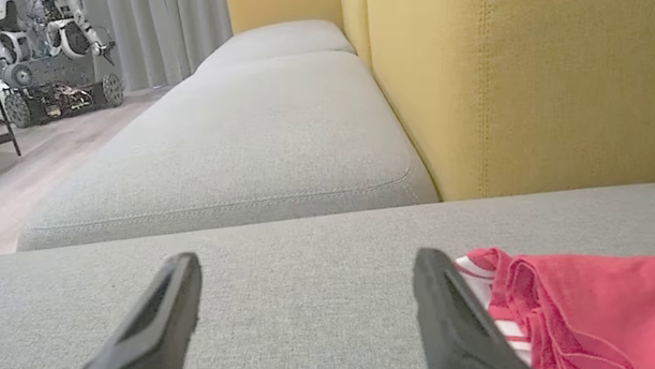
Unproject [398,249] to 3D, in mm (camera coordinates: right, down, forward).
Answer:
(51, 47, 384)

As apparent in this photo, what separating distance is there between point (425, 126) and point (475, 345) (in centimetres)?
71.0

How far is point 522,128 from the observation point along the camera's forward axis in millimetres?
564

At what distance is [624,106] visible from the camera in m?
0.55

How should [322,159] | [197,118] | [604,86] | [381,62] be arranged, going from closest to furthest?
1. [604,86]
2. [322,159]
3. [197,118]
4. [381,62]

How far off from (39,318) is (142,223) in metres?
0.30

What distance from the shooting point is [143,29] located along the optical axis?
3.67 metres

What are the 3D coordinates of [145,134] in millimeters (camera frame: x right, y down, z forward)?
(-317, -86, 912)

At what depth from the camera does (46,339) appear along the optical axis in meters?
0.32

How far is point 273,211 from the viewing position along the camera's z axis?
0.64 metres

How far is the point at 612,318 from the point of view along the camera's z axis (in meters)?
0.24

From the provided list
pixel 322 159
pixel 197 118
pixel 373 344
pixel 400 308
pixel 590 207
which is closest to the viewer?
pixel 373 344

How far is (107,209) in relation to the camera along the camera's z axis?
661 millimetres

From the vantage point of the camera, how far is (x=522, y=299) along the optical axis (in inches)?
10.37

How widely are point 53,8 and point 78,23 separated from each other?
0.18 metres

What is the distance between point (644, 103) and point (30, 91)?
3337 mm

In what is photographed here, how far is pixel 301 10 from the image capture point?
2834 millimetres

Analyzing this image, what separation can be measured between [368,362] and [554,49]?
0.40 m

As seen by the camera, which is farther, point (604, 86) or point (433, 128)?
point (433, 128)

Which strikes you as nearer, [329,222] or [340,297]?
[340,297]

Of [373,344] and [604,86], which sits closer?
[373,344]

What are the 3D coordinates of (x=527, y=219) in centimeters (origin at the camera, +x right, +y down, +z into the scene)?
(15.6, 2.8, 42.0)

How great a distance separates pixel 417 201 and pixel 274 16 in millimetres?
2428
